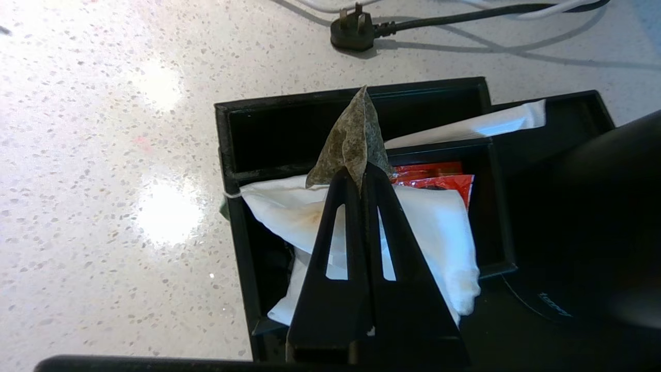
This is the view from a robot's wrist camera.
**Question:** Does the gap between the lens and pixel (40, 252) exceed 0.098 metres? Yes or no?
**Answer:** Yes.

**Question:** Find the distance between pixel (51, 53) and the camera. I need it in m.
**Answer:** Around 0.261 metres.

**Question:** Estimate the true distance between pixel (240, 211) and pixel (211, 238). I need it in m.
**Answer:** Around 0.077 metres.

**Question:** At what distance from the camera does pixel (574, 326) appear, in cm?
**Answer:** Around 25.7 centimetres.

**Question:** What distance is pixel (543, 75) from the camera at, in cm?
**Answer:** Around 35.4 centimetres.

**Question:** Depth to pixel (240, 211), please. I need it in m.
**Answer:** Around 0.179 metres.

